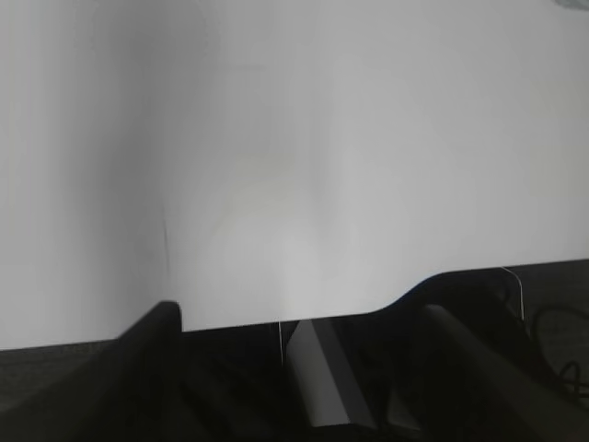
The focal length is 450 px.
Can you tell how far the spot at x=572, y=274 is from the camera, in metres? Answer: The estimated depth of the spot at x=572, y=274 from the camera is 1.176 m.
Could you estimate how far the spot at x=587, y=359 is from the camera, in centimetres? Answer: The spot at x=587, y=359 has a depth from the camera of 119.4 cm.
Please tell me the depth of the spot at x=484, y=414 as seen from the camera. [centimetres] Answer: The spot at x=484, y=414 has a depth from the camera of 8.3 cm.
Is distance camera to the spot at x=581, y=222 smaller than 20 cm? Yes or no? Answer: no
